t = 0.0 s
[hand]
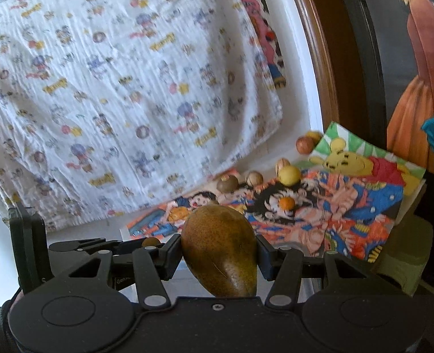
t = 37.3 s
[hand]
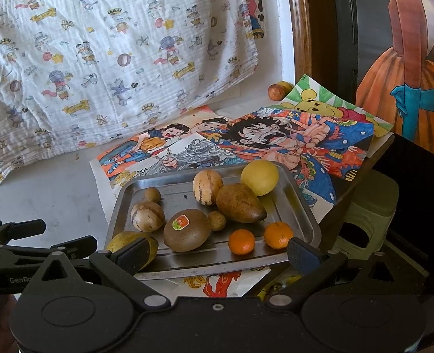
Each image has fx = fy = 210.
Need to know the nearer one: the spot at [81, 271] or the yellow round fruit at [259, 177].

The spot at [81, 271].

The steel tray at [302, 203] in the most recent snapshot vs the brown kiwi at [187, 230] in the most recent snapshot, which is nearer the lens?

The brown kiwi.

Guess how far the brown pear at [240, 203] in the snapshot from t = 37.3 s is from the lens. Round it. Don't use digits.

Twenty-eight centimetres.

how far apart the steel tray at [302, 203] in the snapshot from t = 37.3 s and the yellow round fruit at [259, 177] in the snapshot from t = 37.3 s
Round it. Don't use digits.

Seven centimetres.

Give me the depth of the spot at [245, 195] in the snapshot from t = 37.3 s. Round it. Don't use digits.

Twenty-eight centimetres.

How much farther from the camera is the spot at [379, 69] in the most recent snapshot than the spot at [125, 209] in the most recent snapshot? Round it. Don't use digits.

Twenty-three centimetres.

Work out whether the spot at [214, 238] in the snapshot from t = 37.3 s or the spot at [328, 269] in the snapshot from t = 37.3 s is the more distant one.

The spot at [214, 238] in the snapshot from t = 37.3 s.

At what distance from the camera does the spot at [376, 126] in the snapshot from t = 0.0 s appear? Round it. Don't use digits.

Sixty-eight centimetres.

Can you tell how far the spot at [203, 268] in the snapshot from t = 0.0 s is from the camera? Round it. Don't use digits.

Eleven centimetres.

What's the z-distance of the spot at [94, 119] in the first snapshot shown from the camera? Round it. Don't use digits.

Forty-six centimetres.

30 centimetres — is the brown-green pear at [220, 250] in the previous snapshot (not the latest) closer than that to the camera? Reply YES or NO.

YES.

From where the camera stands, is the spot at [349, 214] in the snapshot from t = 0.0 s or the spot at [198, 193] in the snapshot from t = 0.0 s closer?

The spot at [349, 214] in the snapshot from t = 0.0 s.

